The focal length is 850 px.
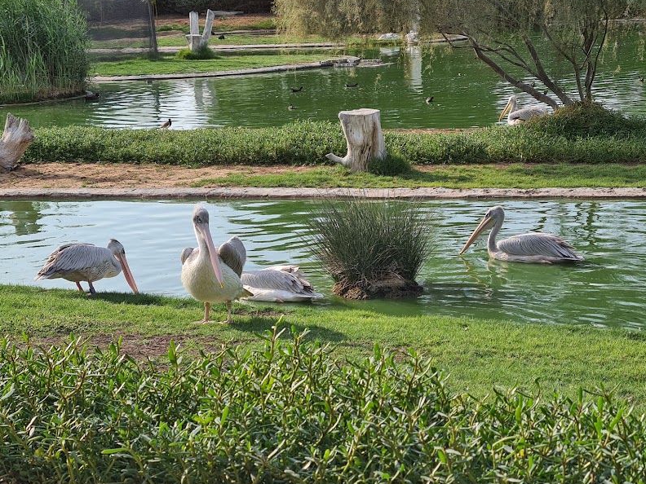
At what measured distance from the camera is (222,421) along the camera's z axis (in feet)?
12.1

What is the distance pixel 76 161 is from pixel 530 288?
10.7 meters

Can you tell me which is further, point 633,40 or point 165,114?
point 633,40

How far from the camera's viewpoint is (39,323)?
7.16m

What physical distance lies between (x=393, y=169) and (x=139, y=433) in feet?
35.9

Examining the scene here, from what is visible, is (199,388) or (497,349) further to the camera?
(497,349)

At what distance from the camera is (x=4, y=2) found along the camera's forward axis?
26496 mm

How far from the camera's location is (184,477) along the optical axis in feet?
11.8

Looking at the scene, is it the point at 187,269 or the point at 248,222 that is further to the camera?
the point at 248,222

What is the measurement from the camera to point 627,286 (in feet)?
28.8

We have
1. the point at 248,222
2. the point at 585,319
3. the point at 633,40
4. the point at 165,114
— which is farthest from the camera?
the point at 633,40

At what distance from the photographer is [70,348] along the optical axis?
4.69 metres

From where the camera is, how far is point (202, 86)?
3097 cm

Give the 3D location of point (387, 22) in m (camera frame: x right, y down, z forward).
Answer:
(1.37, -4.64, 17.94)

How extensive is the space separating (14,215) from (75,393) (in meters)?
9.35

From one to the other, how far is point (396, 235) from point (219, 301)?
101 inches

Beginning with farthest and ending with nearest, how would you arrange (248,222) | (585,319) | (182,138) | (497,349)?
(182,138)
(248,222)
(585,319)
(497,349)

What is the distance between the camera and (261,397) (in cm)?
401

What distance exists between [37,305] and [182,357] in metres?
3.24

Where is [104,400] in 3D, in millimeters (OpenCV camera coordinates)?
(-1122, 816, 4360)

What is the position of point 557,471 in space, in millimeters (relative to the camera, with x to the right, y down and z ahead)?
(952, 932, 3444)

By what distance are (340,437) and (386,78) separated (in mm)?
29072

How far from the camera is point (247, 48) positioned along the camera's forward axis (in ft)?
151
